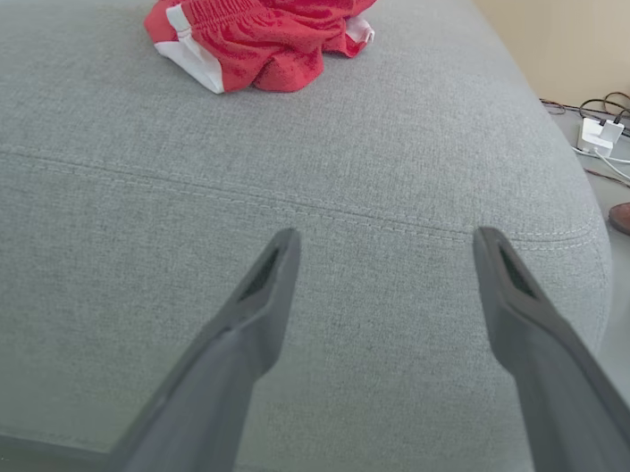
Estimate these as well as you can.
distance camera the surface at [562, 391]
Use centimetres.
roughly 6.7 centimetres
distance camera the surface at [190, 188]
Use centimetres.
roughly 22.9 centimetres
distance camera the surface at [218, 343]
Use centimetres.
roughly 8.0 centimetres
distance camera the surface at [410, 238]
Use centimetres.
roughly 22.2 centimetres
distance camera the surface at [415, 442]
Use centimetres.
roughly 25.3 centimetres
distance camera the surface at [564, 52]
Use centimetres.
roughly 121.8 centimetres
